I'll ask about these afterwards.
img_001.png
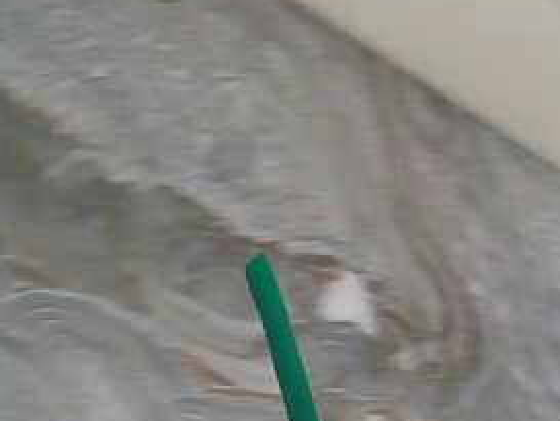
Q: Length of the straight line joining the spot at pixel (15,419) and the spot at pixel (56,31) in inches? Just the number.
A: 3.8
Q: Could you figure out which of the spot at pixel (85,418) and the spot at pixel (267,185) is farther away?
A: spot at pixel (267,185)
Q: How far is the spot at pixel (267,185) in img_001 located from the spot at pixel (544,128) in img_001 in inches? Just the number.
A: 3.9
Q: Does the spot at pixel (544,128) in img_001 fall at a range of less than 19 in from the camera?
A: Yes
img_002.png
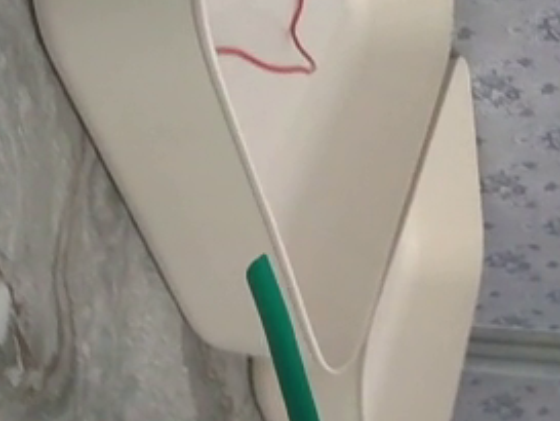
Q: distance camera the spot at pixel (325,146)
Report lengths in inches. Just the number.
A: 21.6
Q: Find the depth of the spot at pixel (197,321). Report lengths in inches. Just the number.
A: 15.4
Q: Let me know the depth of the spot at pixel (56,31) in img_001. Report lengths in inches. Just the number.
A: 8.3
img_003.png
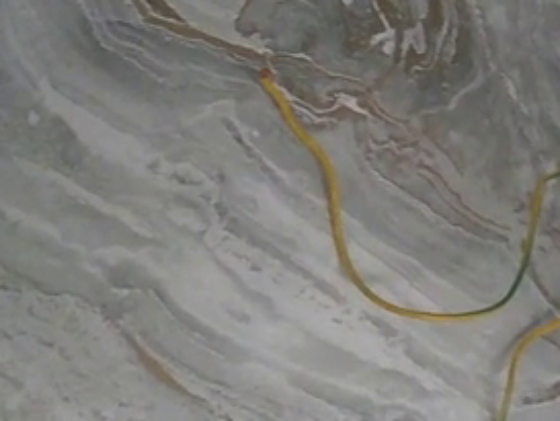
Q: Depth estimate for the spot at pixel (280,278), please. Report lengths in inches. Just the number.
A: 7.8
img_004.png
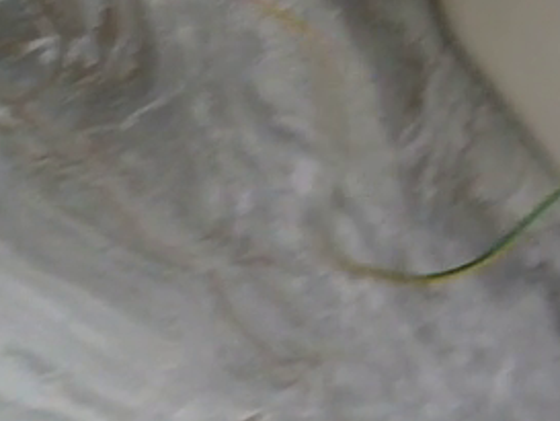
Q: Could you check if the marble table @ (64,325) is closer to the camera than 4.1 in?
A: No
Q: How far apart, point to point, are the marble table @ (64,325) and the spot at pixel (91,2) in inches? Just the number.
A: 3.3
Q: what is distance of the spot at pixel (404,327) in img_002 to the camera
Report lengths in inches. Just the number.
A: 30.0
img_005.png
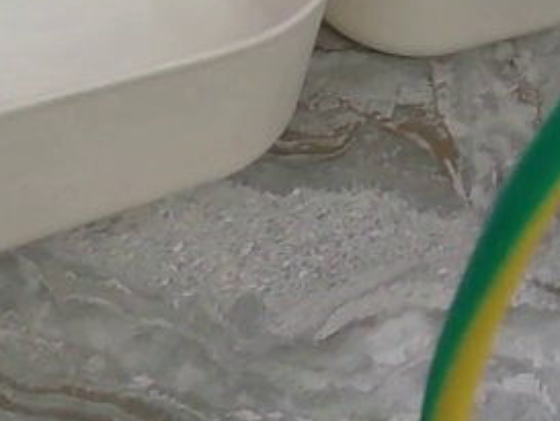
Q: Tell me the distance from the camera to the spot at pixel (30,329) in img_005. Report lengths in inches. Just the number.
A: 9.8
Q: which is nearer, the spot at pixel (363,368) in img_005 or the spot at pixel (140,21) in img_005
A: spot at pixel (363,368) in img_005
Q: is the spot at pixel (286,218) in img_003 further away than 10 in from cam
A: No
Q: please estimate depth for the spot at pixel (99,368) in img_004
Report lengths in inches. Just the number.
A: 8.3
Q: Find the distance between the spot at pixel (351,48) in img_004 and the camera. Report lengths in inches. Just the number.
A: 12.3
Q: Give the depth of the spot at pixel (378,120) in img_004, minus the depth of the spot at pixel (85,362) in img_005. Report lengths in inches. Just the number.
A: 3.0
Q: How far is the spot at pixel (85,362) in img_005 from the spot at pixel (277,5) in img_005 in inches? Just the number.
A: 5.6
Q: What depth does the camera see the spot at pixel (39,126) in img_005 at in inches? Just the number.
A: 8.2
